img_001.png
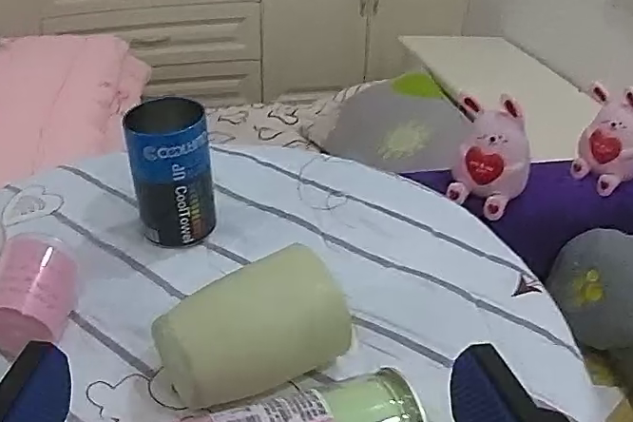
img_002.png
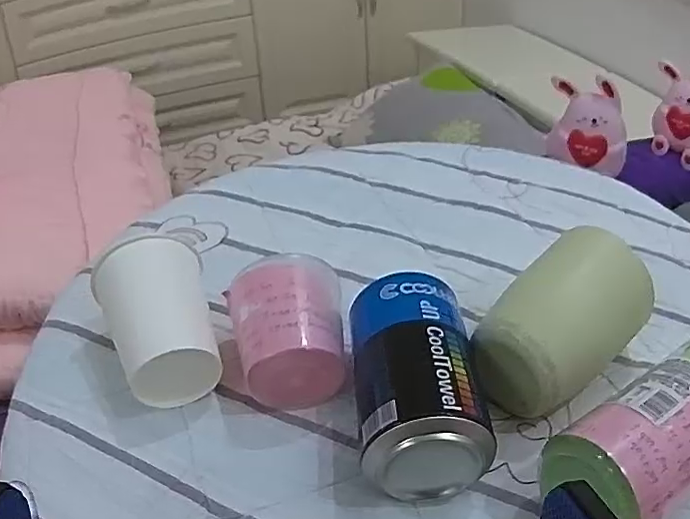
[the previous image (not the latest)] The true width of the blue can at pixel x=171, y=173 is 61 mm.
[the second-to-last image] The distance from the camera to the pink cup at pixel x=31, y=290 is 358 mm.
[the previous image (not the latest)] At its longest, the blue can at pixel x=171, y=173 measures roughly 120 mm.
